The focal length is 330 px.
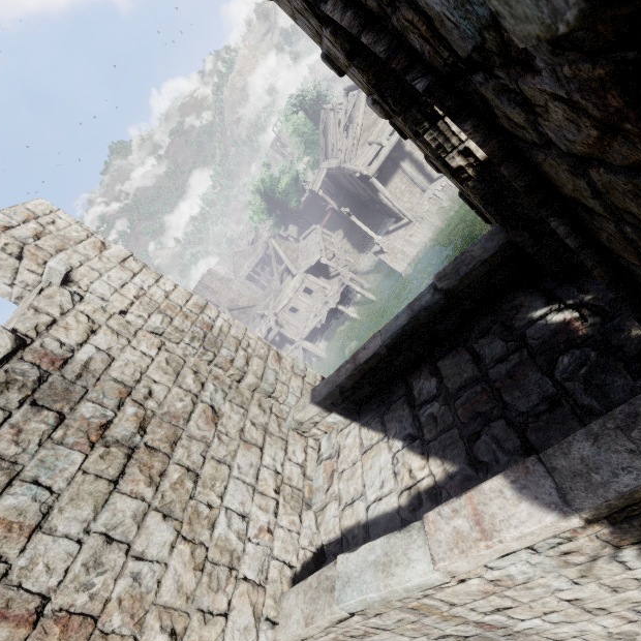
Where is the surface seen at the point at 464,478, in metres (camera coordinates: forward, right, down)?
(3.82, 1.67, 1.83)

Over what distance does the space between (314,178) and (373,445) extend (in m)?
36.9

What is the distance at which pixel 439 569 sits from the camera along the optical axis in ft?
9.08

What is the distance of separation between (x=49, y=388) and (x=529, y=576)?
5.70 meters

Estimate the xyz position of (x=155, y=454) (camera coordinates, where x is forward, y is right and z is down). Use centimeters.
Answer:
(467, -232, 189)

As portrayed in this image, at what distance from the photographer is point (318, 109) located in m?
39.6

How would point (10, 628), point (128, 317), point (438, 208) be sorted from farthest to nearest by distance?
point (438, 208) → point (128, 317) → point (10, 628)

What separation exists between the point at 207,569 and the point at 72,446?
2279mm

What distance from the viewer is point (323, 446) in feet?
21.8

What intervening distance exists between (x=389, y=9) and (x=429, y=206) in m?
25.9

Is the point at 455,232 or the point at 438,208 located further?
the point at 438,208

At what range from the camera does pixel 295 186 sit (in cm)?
4525

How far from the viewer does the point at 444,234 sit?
22856 mm

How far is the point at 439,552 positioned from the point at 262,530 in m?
3.09

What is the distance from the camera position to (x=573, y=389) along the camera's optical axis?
11.1ft

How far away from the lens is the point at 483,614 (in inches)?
132

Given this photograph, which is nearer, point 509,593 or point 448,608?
point 509,593

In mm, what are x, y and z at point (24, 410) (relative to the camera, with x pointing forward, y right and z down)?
(4001, -3561, 1091)

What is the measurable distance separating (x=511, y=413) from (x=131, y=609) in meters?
4.66

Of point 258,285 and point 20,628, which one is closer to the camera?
point 20,628

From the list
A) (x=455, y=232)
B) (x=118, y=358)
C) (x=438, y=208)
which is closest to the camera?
(x=118, y=358)

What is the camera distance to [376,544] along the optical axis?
3.40 metres

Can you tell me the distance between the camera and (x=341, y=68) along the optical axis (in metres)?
4.58
